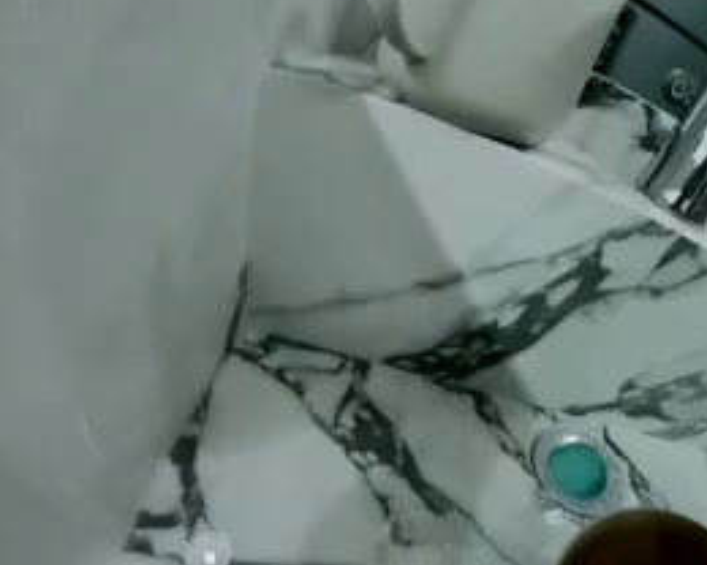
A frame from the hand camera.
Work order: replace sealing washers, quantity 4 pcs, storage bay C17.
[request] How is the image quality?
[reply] Dim and somewhat blurry.
[request] Please determine how far apart the marble sink at 485,324 and the round teal drain plug at 572,474 are.
[reply] about 96 millimetres
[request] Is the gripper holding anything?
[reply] No held object can be made out in the photo.
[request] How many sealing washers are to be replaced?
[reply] The work order lists 4 pcs of sealing washers.
[request] Checking: how far is the spot at pixel 297,370 from my camera right now?
[reply] about 223 millimetres
[request] depth of the round teal drain plug at 572,474
[reply] about 181 millimetres
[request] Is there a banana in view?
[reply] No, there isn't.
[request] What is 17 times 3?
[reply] 17 times 3 is 51.
[request] Report the point-to-point distance between the spot at pixel 379,368 and the spot at pixel 371,194.
[reply] about 96 millimetres
